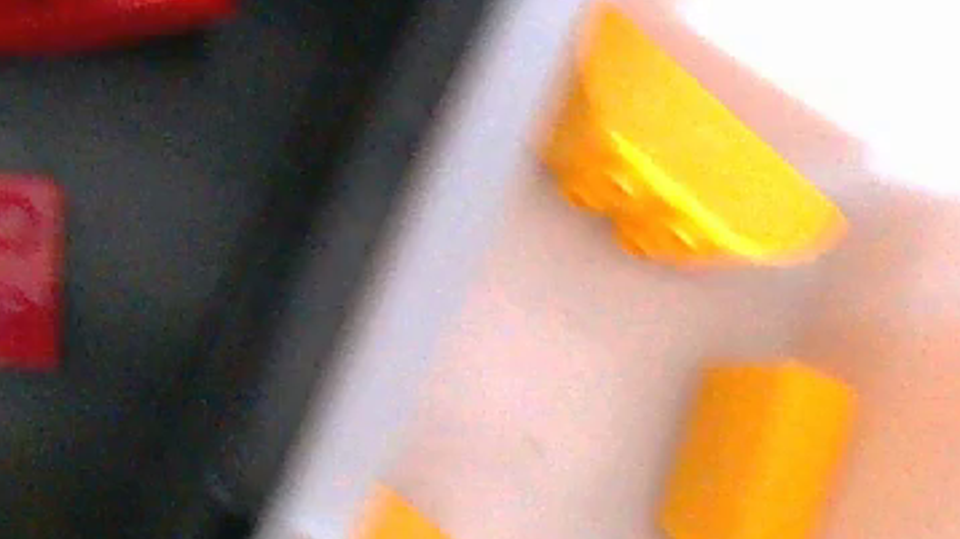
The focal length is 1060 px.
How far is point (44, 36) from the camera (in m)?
0.19
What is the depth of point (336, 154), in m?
0.15
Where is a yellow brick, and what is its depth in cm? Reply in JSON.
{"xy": [760, 457], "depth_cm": 20.5}
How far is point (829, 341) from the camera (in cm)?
22.9
